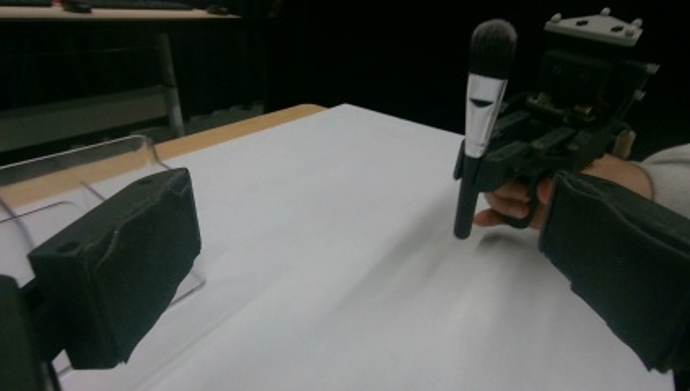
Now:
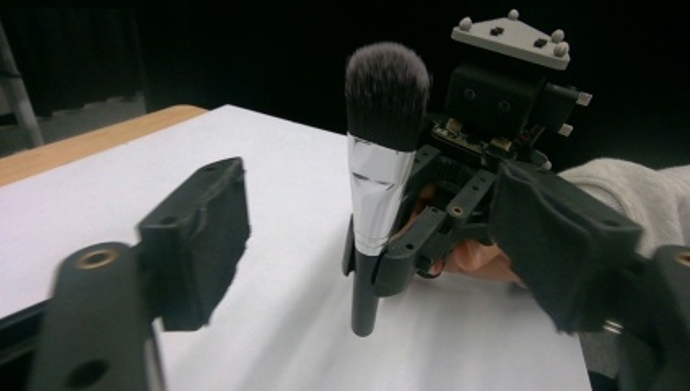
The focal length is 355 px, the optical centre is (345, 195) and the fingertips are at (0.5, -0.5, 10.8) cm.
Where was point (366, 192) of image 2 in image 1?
[477, 111]
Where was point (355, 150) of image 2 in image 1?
[472, 84]
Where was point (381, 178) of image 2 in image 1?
[487, 99]
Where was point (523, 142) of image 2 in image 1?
[601, 109]
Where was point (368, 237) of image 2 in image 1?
[474, 142]
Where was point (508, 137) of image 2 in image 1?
[589, 104]
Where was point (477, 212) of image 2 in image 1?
[556, 151]
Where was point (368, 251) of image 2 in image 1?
[473, 153]
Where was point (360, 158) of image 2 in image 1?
[475, 88]
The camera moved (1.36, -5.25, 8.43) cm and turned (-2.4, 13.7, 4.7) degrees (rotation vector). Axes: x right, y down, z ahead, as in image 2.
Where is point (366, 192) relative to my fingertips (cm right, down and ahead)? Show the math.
Same point in image 1: (477, 111)
Lens distortion: small
With the camera's turn undone = (477, 111) rotated by (2.4, -13.7, -4.7) degrees = (380, 93)
Disparity in y = 93 - 192 = -99 px
Pixels from centre = 93 - 195 = -102 px
Depth = (focal length * move down - pixels from centre * move ahead) / disparity = (355 * (-5.25) - (-102) * 8.43) / (-99) = (-1863.75 - (-859.86)) / (-99) = -1003.89 / (-99) = 10.1 cm
Right of the camera = (x - centre x) * depth / focal length = (366 - 345) * 10.1 / 355 = 0.6 cm
Down from the camera = (y - centre y) * depth / focal length = (192 - 195) * 10.1 / 355 = -0.1 cm
Offset = (right, down, depth) - fingertips = (0.6, -0.1, 10.1) - (0.5, -0.5, 10.8) = (0.1, 0.4, -0.7) cm
Would closing now pinch that exact spot? yes
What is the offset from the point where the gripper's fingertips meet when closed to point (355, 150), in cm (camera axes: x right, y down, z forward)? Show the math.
Same point in image 1: (472, 84)
Lens distortion: small
With the camera's turn undone = (472, 84) rotated by (2.4, -13.7, -4.7) degrees = (374, 67)
Disparity in y = 67 - 150 = -83 px
Pixels from centre = 67 - 195 = -128 px
Depth = (focal length * move down - pixels from centre * move ahead) / disparity = (355 * (-5.25) - (-128) * 8.43) / (-83) = (-1863.75 - (-1079.04)) / (-83) = -784.71 / (-83) = 9.5 cm
Right of the camera = (x - centre x) * depth / focal length = (355 - 345) * 9.5 / 355 = 0.3 cm
Down from the camera = (y - centre y) * depth / focal length = (150 - 195) * 9.5 / 355 = -1.2 cm
Offset = (right, down, depth) - fingertips = (0.3, -1.2, 9.5) - (0.5, -0.5, 10.8) = (-0.2, -0.7, -1.3) cm
Would closing now pinch that exact spot? maybe
